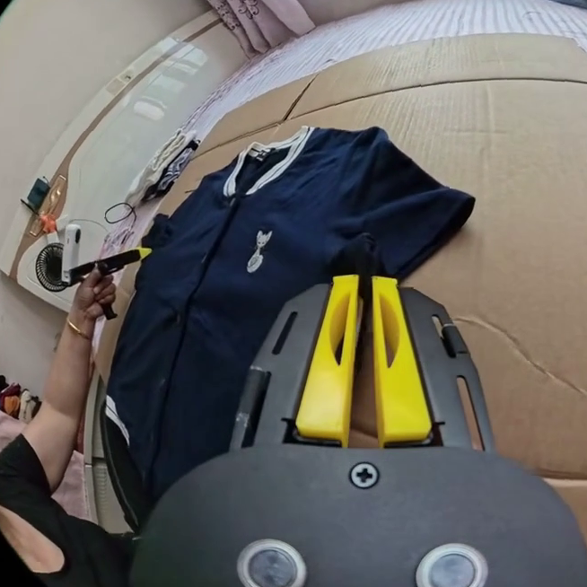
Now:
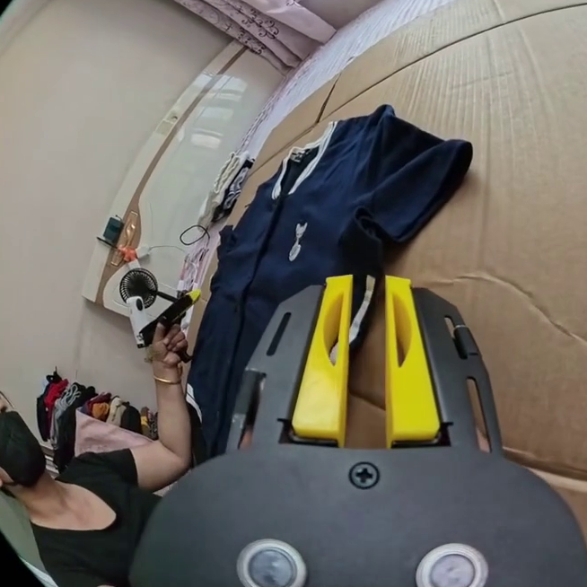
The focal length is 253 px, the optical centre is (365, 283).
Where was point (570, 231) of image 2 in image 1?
[549, 292]
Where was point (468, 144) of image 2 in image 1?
[473, 199]
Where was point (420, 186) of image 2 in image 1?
[418, 225]
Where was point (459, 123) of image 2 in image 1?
[452, 168]
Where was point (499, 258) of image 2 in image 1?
[490, 306]
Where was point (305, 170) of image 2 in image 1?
[269, 171]
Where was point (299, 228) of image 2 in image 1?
[261, 236]
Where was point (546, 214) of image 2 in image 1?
[530, 275]
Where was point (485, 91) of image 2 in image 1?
[480, 144]
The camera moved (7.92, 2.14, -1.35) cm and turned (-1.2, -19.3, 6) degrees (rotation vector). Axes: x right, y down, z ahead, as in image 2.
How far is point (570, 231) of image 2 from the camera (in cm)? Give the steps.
In image 1: (549, 292)
Lens distortion: too large to triangulate
Depth by eye ~ 14.5 cm
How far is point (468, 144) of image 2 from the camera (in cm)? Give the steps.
In image 1: (473, 199)
Lens distortion: too large to triangulate
Depth by eye ~ 20.5 cm
